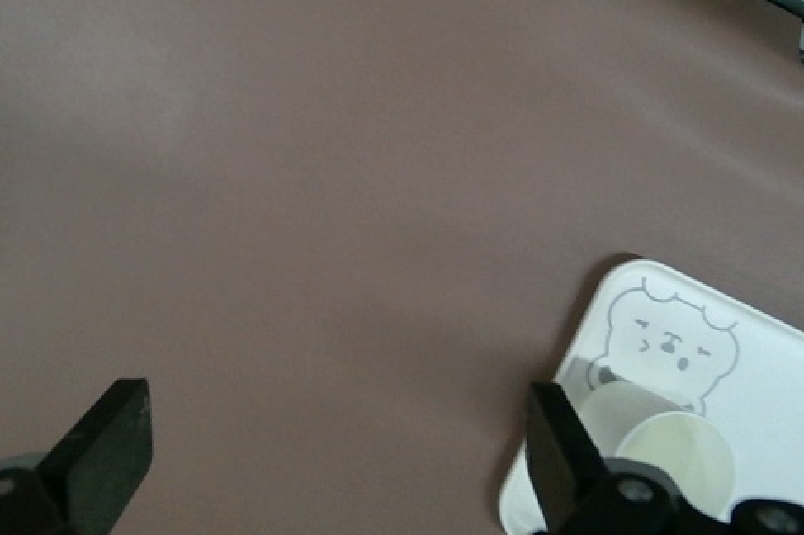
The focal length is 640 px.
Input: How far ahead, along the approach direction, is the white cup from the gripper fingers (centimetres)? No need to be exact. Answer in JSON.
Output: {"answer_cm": 21}
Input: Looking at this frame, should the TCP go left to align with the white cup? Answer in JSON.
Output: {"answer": false}
